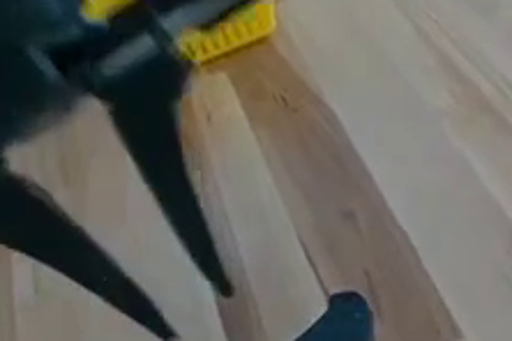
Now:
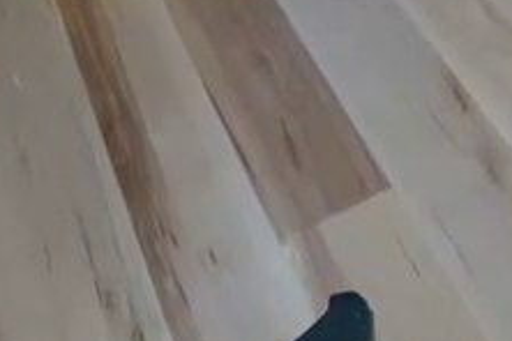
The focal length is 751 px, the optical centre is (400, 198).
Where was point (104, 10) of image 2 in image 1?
[213, 166]
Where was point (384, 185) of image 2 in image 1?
[457, 335]
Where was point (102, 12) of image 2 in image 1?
[211, 168]
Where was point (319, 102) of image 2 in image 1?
[399, 255]
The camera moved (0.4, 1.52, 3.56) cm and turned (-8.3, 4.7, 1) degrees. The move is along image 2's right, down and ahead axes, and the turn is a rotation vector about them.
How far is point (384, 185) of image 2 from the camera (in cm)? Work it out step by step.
In image 1: (457, 335)
Lens distortion: small
Corrected for the turn = (457, 335) rotated by (8.3, -4.7, -1) degrees = (396, 224)
Shift in y = 224 − 185 = 39 px
Pixels from centre = 224 − 198 = 26 px
Depth = (focal length × move down − pixels from centre × move ahead) / shift = (751 × 1.52 − 26 × 3.56) / 39 = (1141.52 − 92.56) / 39 = 1048.96 / 39 = 26.9 cm
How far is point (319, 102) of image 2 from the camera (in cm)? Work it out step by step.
In image 1: (399, 255)
Lens distortion: small
Corrected for the turn = (399, 255) rotated by (8.3, -4.7, -1) degrees = (337, 147)
Shift in y = 147 − 102 = 45 px
Pixels from centre = 147 − 198 = -51 px
Depth = (focal length × move down − pixels from centre × move ahead) / shift = (751 × 1.52 − (-51) × 3.56) / 45 = (1141.52 − (-181.56)) / 45 = 1323.08 / 45 = 29.4 cm
